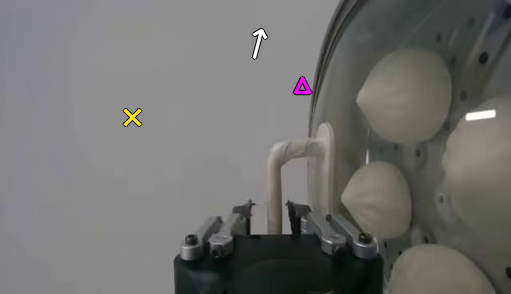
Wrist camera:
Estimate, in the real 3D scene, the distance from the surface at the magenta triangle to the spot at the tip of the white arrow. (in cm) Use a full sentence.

The distance separating the surface at the magenta triangle and the spot at the tip of the white arrow is roughly 13.4 centimetres.

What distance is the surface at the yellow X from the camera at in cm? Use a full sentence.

From where the picture was taken, the surface at the yellow X is about 48.4 centimetres away.

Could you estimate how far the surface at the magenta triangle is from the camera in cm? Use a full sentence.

The surface at the magenta triangle has a depth from the camera of 50.2 centimetres.

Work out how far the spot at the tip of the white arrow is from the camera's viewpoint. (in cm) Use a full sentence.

The spot at the tip of the white arrow appears at a camera distance of 50.6 centimetres.

